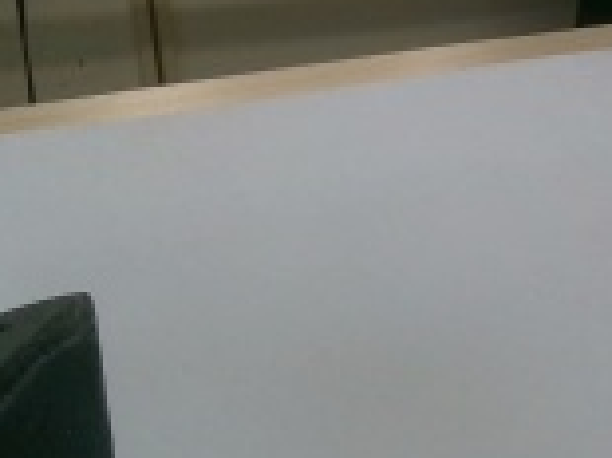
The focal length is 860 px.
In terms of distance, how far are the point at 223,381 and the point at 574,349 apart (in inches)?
4.19

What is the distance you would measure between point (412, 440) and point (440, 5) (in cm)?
166.0

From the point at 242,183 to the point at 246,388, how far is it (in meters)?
0.13

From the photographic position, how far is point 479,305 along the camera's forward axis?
0.917ft

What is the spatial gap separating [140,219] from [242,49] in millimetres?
1345

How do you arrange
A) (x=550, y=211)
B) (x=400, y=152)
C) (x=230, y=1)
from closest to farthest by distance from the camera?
(x=550, y=211)
(x=400, y=152)
(x=230, y=1)

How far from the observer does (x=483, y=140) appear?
0.40 meters

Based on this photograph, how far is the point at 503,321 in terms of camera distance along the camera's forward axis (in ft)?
0.89

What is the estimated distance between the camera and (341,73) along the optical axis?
54.0 cm

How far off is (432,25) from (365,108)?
56.30 inches

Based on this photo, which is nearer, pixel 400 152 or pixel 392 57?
pixel 400 152

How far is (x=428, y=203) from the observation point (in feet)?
1.13

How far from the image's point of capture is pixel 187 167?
15.02 inches

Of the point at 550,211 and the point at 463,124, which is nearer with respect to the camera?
the point at 550,211

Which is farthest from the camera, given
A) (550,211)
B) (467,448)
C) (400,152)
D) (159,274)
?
(400,152)

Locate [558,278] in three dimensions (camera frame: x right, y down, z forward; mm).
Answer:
(89, 17, 292)

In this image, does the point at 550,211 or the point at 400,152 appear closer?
the point at 550,211

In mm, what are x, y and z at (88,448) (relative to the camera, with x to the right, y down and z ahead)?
(-22, 23, 91)

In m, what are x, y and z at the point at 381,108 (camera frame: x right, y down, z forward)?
(0.039, -0.060, 0.435)

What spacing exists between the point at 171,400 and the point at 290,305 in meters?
0.06

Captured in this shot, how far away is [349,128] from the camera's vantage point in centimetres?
41.6

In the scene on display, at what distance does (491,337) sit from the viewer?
0.863 feet

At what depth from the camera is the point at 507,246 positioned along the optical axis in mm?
312
